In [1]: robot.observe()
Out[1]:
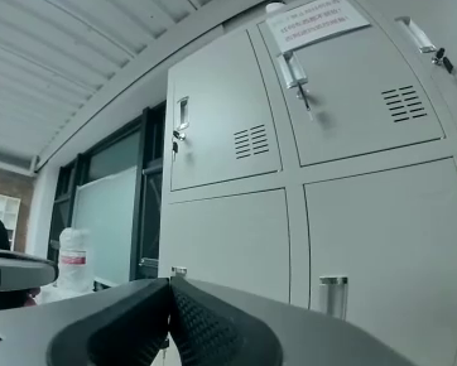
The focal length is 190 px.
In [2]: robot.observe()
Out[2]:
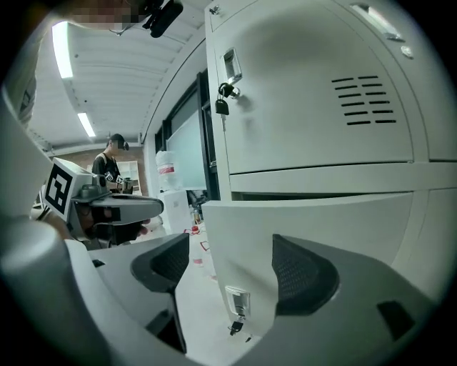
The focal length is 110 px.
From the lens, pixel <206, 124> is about 50 in away.
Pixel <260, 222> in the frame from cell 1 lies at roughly 14 in from the camera.
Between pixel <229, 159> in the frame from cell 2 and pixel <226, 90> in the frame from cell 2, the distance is 5 in.
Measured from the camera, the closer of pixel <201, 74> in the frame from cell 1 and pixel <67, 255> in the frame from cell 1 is pixel <201, 74> in the frame from cell 1.
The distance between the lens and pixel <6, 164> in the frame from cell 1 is 88 in.
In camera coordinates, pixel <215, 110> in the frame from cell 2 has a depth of 6 in.
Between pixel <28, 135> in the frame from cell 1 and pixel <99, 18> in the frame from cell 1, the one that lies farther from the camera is pixel <28, 135> in the frame from cell 1.
